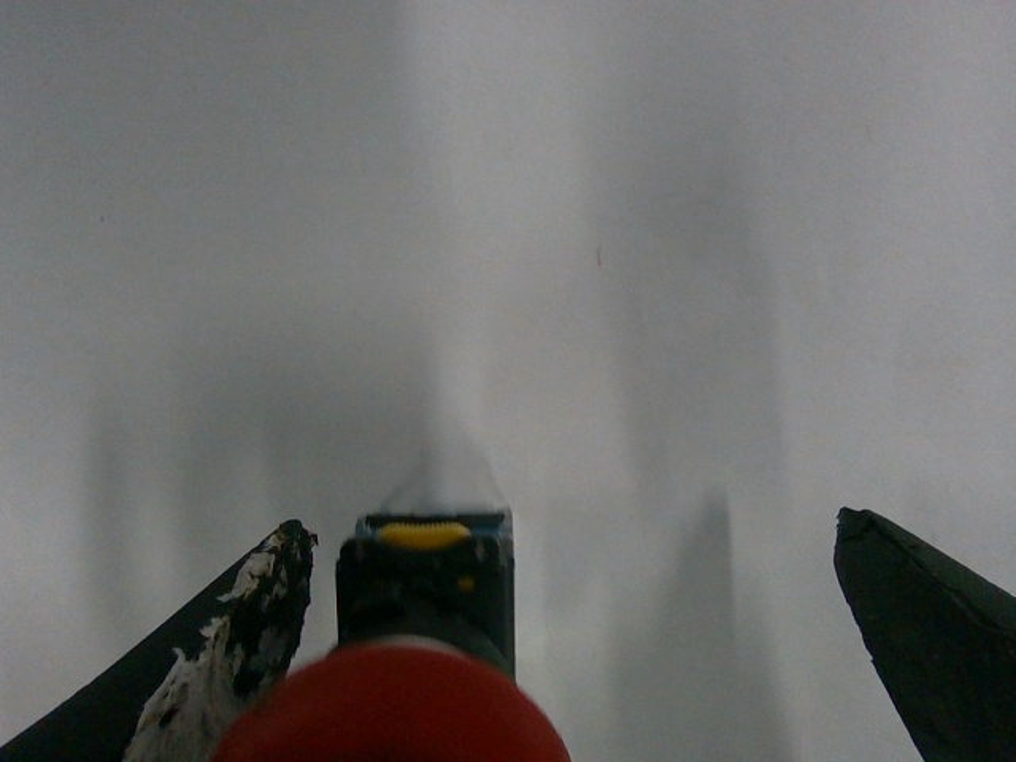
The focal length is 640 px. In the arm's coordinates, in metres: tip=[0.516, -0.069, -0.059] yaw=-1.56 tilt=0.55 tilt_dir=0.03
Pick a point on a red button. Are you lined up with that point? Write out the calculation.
Red button: at (394, 705)
Spot straight below the gripper: (573, 517)
Error right in the picture: about -0.020 m
Error up in the picture: about -0.007 m
Picture right, in the arm's axes = (cos(yaw), sin(yaw)) = (cos(-1.56), sin(-1.56)) = (0.011, -1.000)
Picture up, in the arm's axes = (-sin(yaw), cos(yaw)) = (1.000, 0.011)
Move = error right * picture right + error up * picture up = -0.020 * (0.011, -1.000) + (-0.007) * (1.000, 0.011) = (-0.007, 0.020) m
New position = tip + move = (0.516, -0.069) + (-0.007, 0.020) = (0.509, -0.049) m
Length of the move = sqrt((-0.007)^2 + 0.020^2) = 0.021 m
Lined up (within 0.02 m)? 0.021 >= 0.02, so no
